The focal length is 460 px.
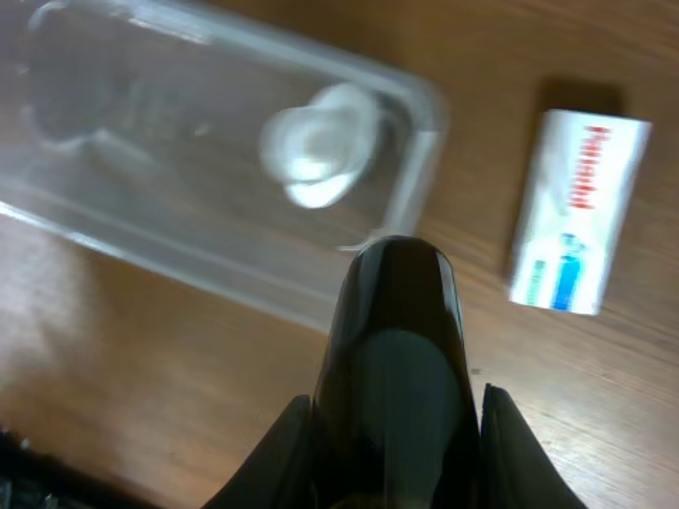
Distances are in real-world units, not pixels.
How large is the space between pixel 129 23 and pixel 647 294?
0.401m

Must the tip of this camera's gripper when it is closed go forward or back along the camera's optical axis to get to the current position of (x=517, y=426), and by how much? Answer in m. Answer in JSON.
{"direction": "back", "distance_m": 0.025}

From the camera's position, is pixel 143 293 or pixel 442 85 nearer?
pixel 442 85

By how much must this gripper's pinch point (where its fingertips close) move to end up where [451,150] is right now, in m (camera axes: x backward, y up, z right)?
(-0.204, 0.103, 0.068)

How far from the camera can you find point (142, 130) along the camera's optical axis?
34.6 cm

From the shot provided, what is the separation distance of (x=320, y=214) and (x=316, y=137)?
0.434 feet

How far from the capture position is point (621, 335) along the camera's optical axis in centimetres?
30.2

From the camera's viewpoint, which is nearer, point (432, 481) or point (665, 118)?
point (432, 481)

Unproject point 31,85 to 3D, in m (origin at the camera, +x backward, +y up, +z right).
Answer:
(-0.358, 0.127, -0.230)

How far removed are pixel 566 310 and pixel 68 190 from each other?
14.87 inches

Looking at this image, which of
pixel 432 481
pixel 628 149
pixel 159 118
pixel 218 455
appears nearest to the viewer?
pixel 432 481

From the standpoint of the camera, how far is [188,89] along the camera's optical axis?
330 millimetres

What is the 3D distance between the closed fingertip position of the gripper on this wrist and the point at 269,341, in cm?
28.1

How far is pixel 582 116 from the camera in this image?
0.251m

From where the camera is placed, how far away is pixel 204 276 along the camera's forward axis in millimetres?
365

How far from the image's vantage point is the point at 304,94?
12.30 inches

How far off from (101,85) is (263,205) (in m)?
0.148

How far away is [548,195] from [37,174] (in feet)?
1.245

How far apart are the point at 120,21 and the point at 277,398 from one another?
0.991 ft

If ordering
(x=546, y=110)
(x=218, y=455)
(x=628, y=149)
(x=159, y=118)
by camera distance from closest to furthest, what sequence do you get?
(x=628, y=149) → (x=546, y=110) → (x=159, y=118) → (x=218, y=455)

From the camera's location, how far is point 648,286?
290mm

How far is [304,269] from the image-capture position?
0.344 m

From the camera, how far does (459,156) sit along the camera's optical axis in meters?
0.299

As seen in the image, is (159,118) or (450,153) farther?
(159,118)

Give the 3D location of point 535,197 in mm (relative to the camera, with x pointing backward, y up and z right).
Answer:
(-270, 35, 119)

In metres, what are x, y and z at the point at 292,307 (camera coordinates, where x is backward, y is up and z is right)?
(-0.355, -0.040, -0.035)

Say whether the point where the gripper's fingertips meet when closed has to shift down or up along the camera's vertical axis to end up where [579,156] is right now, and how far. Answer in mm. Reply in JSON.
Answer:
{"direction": "up", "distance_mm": 92}
